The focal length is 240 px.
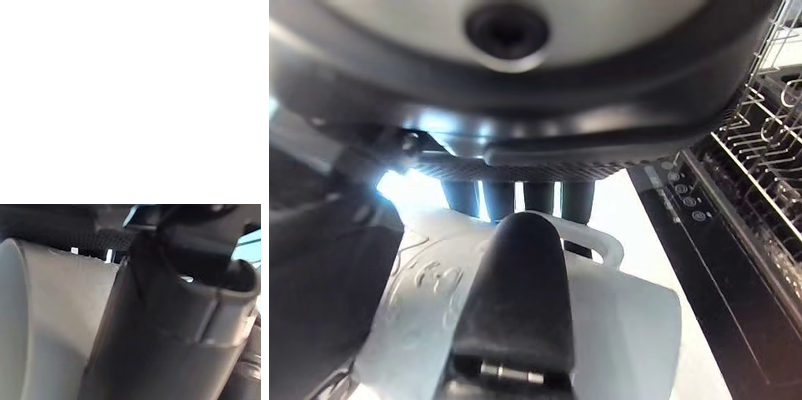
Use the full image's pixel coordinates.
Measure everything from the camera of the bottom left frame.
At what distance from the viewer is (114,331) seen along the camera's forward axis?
6.2 cm

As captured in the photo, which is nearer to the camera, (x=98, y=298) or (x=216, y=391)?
(x=216, y=391)

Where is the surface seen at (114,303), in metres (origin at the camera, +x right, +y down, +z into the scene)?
(-0.004, 0.000, 0.064)

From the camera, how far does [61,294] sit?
0.087 metres

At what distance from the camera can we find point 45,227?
7.0cm

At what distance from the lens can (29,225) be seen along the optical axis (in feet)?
0.225

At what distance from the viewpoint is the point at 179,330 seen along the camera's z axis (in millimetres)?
54

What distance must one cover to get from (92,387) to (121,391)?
0.010 metres

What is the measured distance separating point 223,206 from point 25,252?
67 mm

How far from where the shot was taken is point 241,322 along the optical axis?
0.056 m

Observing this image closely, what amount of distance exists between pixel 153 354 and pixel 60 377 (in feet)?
0.138

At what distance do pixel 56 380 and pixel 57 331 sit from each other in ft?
0.057

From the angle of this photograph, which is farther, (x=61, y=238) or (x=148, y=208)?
(x=61, y=238)

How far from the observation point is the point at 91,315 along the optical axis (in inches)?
3.53

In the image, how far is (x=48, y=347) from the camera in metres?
0.080

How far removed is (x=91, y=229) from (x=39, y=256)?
0.121ft

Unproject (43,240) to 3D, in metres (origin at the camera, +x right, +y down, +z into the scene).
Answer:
(-0.035, -0.025, 0.094)

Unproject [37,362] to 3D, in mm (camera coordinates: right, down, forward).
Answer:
(-32, 21, 79)

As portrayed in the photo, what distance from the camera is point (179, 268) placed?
5.9 cm

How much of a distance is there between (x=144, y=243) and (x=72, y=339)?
0.045 meters

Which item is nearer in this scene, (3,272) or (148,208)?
(148,208)
